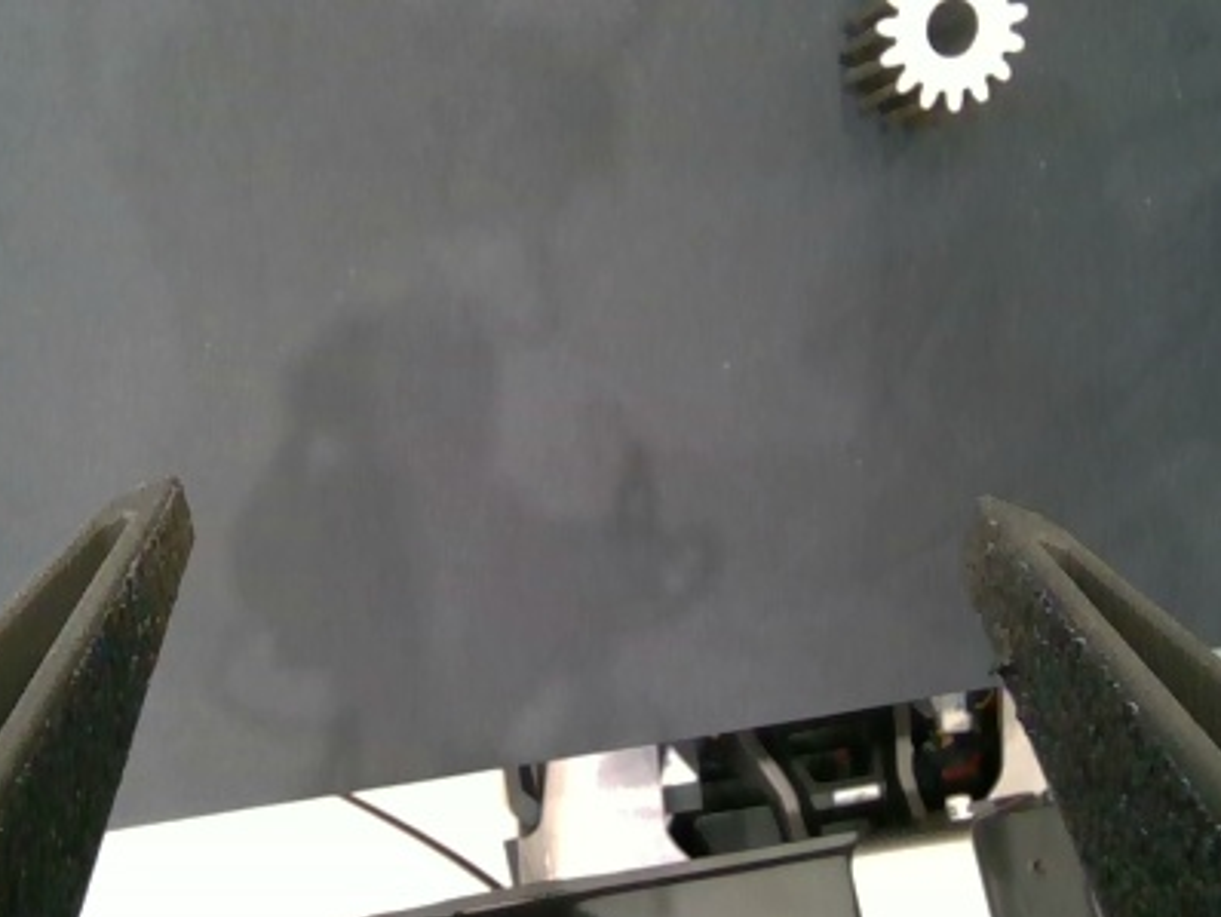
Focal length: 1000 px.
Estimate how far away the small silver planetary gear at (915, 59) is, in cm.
26.5
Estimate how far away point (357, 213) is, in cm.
28.8
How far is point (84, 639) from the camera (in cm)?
9.4
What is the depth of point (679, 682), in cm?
33.1
